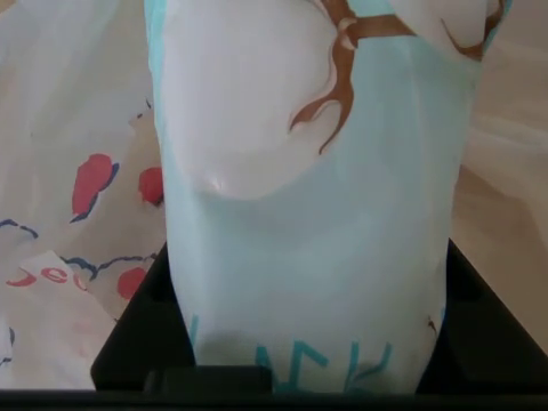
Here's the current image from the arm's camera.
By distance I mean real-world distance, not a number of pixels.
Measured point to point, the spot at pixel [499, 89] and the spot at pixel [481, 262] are 8.0 centimeters apart.
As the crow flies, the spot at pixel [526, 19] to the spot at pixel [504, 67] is 2.2 centimeters.
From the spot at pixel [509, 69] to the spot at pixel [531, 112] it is 2.2 centimeters.
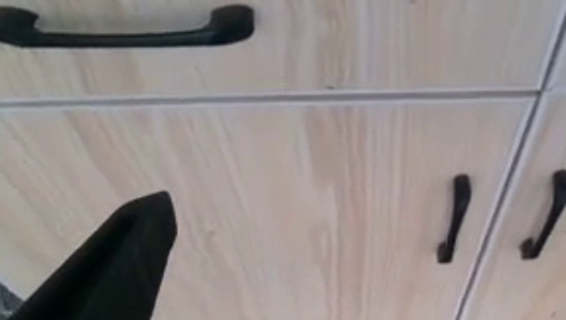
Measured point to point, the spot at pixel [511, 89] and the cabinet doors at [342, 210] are 17.0 centimeters apart.
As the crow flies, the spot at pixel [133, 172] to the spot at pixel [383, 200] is 17.7 centimeters.
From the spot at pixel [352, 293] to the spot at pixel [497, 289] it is 14.3 centimeters.
